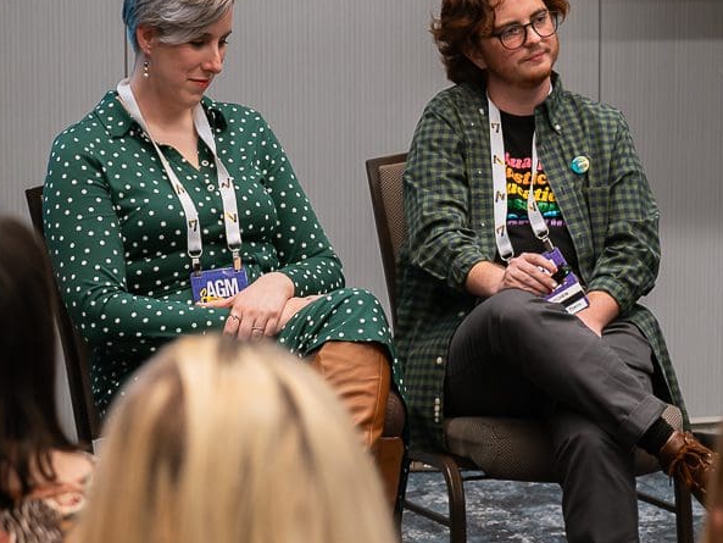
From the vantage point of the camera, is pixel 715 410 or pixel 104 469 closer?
pixel 104 469

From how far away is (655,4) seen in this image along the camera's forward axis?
17.5ft

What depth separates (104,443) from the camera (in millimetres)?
1341

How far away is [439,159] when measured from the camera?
4.06m

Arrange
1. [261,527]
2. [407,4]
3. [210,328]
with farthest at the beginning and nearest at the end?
[407,4] > [210,328] > [261,527]

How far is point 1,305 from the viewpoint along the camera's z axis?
76.9 inches

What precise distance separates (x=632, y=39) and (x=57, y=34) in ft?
4.78

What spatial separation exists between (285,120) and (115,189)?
4.49ft

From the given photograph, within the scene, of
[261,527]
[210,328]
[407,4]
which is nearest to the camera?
[261,527]

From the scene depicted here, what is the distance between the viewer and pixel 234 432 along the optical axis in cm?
125

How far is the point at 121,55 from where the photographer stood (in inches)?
196

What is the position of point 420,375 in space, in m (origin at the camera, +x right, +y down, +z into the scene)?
(0.11, 0.20, 3.98)

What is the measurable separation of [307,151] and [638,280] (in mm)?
1320

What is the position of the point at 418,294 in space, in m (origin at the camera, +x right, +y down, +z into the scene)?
(0.11, 0.05, 4.10)

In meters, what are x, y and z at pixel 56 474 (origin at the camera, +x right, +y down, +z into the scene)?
(-0.30, 0.20, 2.01)

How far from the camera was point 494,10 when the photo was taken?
407 centimetres

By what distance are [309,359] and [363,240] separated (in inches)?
63.0

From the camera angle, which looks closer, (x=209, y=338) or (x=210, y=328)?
(x=209, y=338)

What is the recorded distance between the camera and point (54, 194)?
149 inches

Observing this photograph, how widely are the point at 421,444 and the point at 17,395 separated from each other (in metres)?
2.04

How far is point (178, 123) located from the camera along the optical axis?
3966mm

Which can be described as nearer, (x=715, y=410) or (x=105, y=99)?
(x=105, y=99)

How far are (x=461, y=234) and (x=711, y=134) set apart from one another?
1633mm
